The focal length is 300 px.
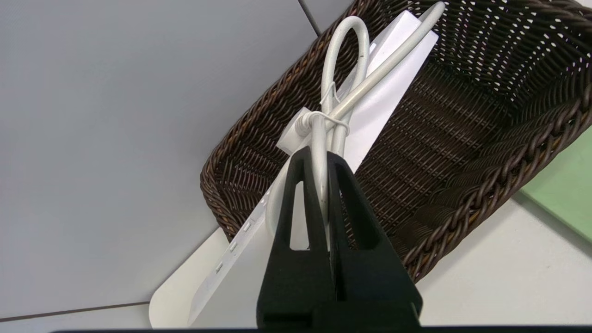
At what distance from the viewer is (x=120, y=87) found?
0.666 ft

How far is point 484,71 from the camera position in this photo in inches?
11.01

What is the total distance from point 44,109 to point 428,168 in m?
0.312

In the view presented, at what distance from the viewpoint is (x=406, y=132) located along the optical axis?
12.48 inches

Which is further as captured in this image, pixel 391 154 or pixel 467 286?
pixel 391 154

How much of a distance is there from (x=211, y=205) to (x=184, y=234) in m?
0.121

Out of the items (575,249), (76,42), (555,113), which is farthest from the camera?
(575,249)

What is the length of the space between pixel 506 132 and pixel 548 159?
0.091 metres

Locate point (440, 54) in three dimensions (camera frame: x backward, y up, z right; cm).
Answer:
(-30.8, 11.9, 15.1)

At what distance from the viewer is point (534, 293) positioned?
24.0cm

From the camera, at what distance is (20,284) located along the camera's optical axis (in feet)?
0.869

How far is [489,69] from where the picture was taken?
272 mm

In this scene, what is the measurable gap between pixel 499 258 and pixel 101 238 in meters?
0.368

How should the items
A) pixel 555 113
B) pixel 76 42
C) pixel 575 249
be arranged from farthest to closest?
pixel 575 249
pixel 555 113
pixel 76 42

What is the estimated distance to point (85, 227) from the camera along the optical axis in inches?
10.46

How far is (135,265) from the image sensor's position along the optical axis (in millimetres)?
348

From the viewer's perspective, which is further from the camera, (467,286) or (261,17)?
(467,286)

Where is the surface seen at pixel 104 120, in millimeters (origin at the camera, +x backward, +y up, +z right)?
(-212, 35, -137)

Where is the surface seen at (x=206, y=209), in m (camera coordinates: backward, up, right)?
(-0.364, -0.050, -0.108)

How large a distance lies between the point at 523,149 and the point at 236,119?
0.758ft

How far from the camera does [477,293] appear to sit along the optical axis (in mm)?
257

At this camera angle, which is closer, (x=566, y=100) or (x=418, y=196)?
(x=566, y=100)

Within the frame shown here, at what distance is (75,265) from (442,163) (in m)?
0.373
